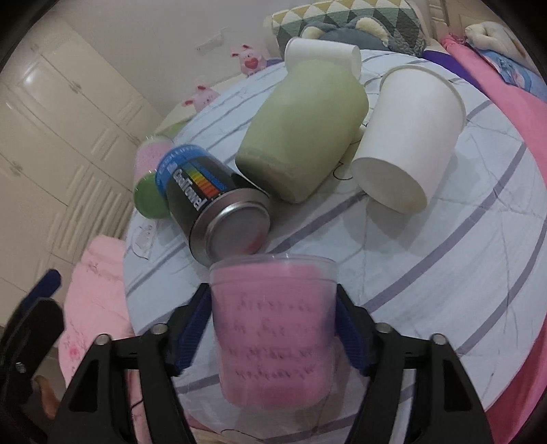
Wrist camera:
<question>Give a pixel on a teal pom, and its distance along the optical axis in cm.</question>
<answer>not in the image</answer>
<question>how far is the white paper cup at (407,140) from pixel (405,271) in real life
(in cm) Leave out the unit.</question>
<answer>7.2</answer>
